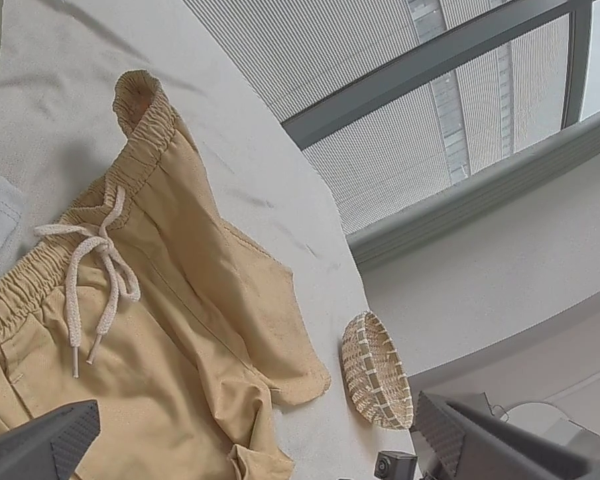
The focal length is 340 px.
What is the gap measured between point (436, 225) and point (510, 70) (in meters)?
0.97

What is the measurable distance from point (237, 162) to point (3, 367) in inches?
21.68

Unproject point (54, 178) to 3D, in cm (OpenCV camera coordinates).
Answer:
(-19.9, -5.0, 23.4)

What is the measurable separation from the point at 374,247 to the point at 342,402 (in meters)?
1.56

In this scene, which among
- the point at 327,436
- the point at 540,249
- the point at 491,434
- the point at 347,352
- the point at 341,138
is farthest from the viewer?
the point at 540,249

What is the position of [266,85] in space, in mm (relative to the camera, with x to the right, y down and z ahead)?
(-131, -653, 1371)

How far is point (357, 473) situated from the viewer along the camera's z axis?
0.53 metres

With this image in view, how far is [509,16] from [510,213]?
3.905 ft

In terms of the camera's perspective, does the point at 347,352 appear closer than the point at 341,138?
Yes

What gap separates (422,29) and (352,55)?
340 millimetres

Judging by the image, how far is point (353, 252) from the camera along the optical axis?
2110 mm

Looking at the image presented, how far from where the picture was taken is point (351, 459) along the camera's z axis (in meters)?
0.53

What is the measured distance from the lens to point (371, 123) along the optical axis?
1.56m

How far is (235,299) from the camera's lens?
1.039 ft

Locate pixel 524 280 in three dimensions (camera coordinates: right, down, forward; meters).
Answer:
(1.321, 0.240, 1.859)

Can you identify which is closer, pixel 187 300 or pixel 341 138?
pixel 187 300

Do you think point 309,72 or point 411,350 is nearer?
point 309,72

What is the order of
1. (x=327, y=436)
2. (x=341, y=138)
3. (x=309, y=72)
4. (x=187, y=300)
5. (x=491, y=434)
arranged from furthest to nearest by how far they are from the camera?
(x=341, y=138), (x=309, y=72), (x=327, y=436), (x=187, y=300), (x=491, y=434)

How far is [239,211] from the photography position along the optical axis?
0.56 metres

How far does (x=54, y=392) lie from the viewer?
0.17 meters

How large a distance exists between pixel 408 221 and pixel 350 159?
0.54 meters

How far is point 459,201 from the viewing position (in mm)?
1951

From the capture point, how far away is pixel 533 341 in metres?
2.10
